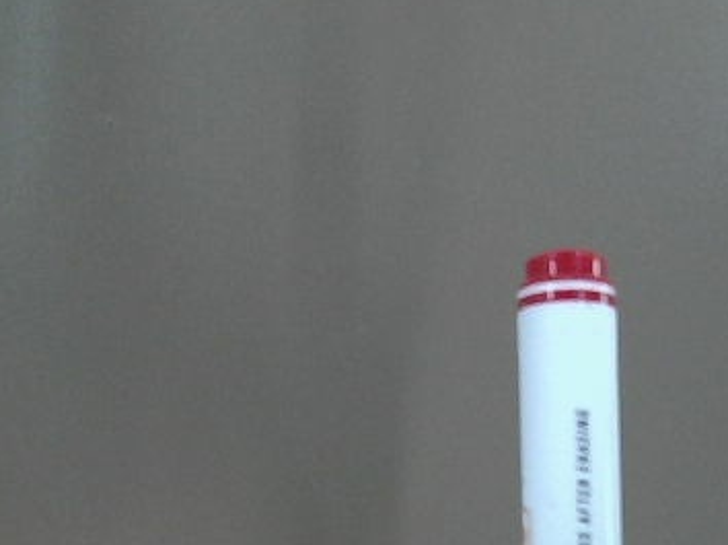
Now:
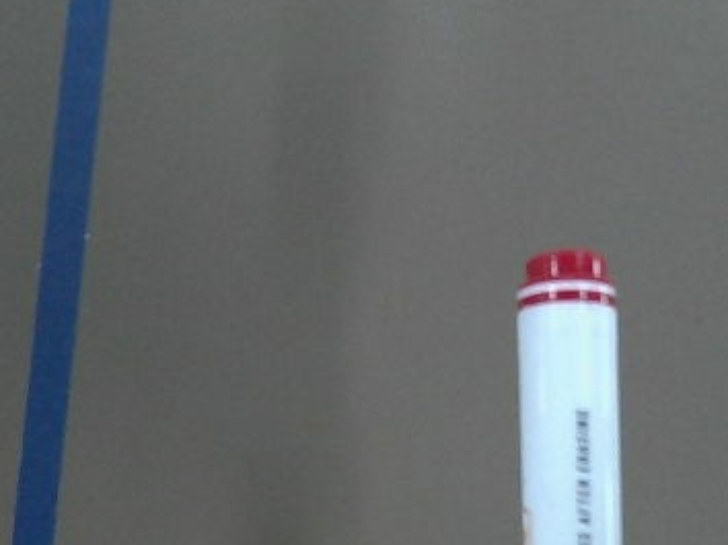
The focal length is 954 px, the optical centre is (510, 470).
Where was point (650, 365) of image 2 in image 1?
out of view
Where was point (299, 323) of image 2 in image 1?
out of view
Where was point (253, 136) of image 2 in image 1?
[0, 438]
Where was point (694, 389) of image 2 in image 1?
out of view
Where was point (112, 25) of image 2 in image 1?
out of view
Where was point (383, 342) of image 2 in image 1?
out of view
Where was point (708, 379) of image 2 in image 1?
out of view
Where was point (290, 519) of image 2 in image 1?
out of view
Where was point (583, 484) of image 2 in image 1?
moved
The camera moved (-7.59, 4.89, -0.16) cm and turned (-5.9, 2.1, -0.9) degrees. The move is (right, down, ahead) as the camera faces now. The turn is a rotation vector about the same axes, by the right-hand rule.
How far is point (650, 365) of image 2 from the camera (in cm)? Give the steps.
Match in image 1: out of view, so can't triangulate
Estimated depth ≈ 25.5 cm
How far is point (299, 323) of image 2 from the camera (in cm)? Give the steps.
Match in image 1: out of view, so can't triangulate
Estimated depth ≈ 24.5 cm
